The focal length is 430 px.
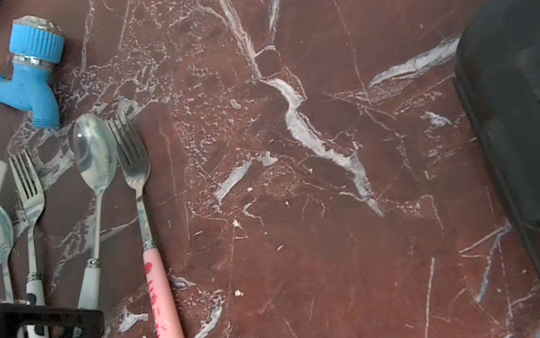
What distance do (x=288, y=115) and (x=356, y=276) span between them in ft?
0.338

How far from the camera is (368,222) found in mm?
243

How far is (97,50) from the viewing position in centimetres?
37.4

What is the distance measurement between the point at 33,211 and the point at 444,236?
314 mm

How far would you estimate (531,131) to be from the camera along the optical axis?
0.146 meters

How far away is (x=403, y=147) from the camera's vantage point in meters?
0.241

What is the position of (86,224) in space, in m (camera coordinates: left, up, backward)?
(0.137, -0.038, -0.340)

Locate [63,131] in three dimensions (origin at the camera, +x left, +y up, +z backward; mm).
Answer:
(168, 30, -372)

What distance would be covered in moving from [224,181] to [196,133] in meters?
0.042

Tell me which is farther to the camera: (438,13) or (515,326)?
(438,13)

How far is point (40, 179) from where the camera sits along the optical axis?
372 millimetres

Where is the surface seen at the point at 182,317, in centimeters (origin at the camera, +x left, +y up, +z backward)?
(5.5, -8.8, -28.6)

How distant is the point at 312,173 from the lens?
0.264 meters

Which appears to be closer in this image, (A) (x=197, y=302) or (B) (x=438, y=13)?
(B) (x=438, y=13)

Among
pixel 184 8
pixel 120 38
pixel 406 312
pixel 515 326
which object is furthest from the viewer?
pixel 120 38

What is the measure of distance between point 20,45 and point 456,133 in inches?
13.27

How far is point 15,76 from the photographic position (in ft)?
1.212

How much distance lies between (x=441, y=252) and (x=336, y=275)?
0.195ft

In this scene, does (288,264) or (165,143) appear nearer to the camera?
(288,264)

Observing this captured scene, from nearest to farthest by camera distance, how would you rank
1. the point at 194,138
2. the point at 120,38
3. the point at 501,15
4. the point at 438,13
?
the point at 501,15 < the point at 438,13 < the point at 194,138 < the point at 120,38

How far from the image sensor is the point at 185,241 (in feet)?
0.974

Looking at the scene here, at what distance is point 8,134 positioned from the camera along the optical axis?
1.323ft

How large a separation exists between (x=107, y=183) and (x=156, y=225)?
0.051 meters
